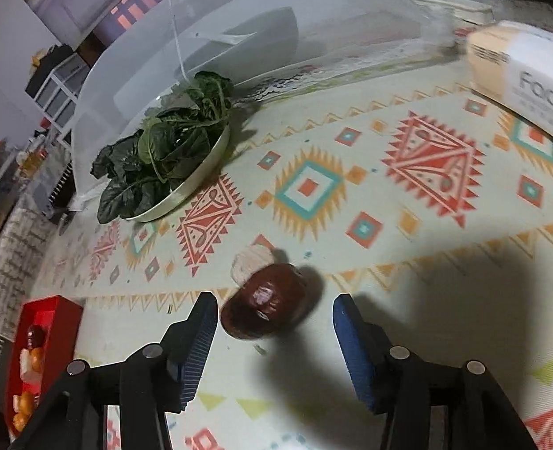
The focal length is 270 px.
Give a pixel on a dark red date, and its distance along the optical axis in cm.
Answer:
(264, 306), 12.6 cm

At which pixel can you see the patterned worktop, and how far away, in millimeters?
(432,232), 132 millimeters

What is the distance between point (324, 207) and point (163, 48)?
400 millimetres

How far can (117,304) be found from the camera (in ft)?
0.746

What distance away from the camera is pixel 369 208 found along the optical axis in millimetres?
160

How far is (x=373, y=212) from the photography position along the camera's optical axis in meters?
0.157

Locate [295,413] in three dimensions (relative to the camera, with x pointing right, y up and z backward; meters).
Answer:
(0.010, -0.094, -0.112)

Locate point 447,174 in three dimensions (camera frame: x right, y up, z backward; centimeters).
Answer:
(10.8, 3.2, -14.4)

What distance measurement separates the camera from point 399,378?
0.214 ft

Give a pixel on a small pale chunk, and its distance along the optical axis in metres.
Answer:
[249, 261], 0.154 metres

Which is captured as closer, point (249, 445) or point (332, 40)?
point (249, 445)

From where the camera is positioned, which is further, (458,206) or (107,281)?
(107,281)

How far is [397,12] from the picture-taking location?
0.185 m

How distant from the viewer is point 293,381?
12.3 cm

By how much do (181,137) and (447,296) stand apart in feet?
0.781

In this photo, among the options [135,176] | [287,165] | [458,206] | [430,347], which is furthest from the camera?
[135,176]

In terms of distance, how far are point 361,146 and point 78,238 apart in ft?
1.511

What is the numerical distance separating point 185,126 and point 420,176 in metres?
0.205

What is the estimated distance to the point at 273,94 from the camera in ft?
0.939

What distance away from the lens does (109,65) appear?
0.361 m
